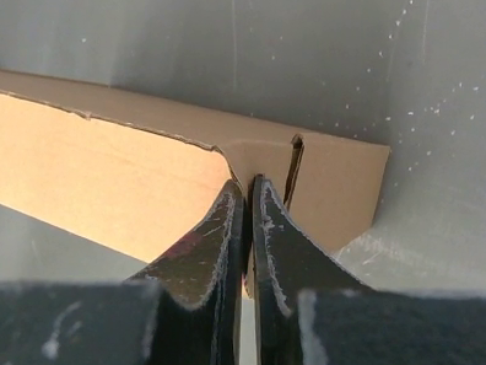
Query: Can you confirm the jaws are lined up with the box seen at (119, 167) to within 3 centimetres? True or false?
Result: false
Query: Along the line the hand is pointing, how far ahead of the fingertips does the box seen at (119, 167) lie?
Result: 3.4 centimetres
